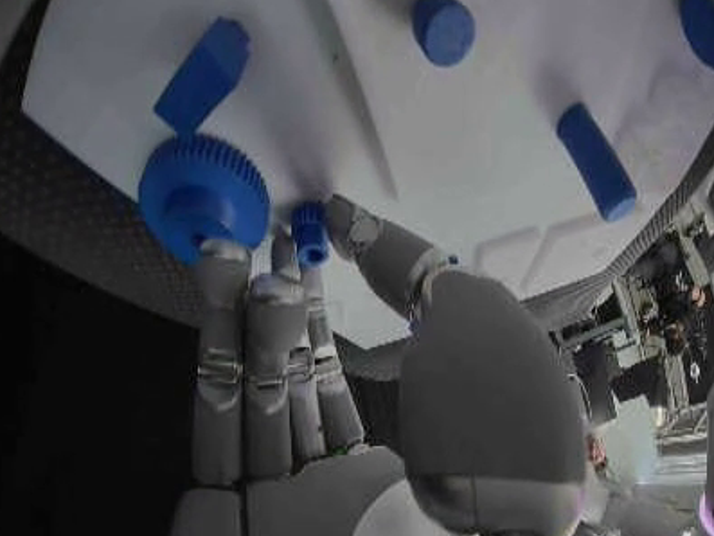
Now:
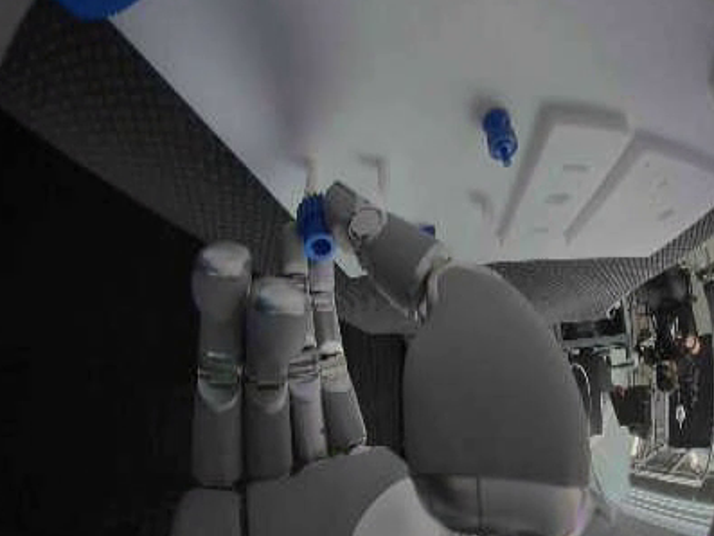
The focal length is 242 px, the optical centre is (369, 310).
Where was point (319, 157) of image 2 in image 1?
[343, 298]
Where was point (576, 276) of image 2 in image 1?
[545, 302]
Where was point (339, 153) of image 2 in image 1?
[355, 294]
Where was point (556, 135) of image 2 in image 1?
[489, 258]
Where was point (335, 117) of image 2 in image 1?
[353, 281]
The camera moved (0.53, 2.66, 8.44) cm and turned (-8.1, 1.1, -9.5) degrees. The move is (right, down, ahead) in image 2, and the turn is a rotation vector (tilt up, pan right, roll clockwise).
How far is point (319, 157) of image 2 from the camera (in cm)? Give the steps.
Same point in image 1: (343, 298)
Lens distortion: too large to triangulate
Depth by eye ≈ 12.4 cm
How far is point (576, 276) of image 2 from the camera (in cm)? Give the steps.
Same point in image 1: (545, 302)
Lens distortion: too large to triangulate
Depth by eye ≈ 25.7 cm
